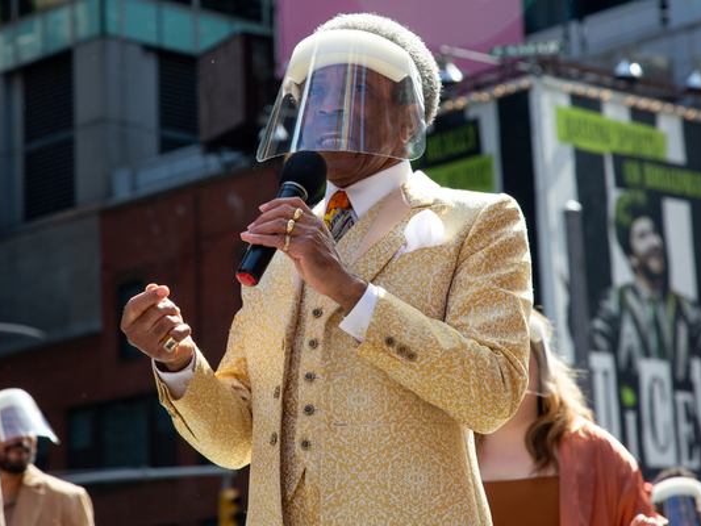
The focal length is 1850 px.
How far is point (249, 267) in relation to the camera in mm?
3144

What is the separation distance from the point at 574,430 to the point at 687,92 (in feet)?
70.3

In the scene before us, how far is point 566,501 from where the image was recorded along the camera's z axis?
6.25 m

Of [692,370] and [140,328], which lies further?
[692,370]

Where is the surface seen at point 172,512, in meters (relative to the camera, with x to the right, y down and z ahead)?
(-3.42, 4.80, 35.65)

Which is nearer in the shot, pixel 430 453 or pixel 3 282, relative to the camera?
pixel 430 453

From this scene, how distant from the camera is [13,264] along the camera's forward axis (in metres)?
41.9

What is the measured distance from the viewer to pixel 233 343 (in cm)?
420

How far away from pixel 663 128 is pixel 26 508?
729 inches

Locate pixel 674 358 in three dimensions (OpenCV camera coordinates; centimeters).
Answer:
(449, 132, 2563)

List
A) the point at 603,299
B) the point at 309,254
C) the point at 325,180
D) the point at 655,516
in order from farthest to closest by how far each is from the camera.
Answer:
the point at 603,299 > the point at 655,516 > the point at 325,180 > the point at 309,254

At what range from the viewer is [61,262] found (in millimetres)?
40508

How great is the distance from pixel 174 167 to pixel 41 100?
5.96 metres

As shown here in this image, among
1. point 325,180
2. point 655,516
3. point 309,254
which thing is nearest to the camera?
point 309,254

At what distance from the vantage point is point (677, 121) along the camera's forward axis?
27318 mm

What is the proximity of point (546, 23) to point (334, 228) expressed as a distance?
2664 cm

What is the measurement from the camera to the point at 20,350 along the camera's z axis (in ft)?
135

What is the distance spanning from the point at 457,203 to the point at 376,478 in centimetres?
70

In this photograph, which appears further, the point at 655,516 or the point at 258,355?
the point at 655,516

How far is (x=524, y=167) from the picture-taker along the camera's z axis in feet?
82.5

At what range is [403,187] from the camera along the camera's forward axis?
13.0ft

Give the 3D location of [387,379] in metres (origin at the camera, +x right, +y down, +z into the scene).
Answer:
(0.07, 0.22, 3.56)

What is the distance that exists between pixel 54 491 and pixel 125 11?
3160cm
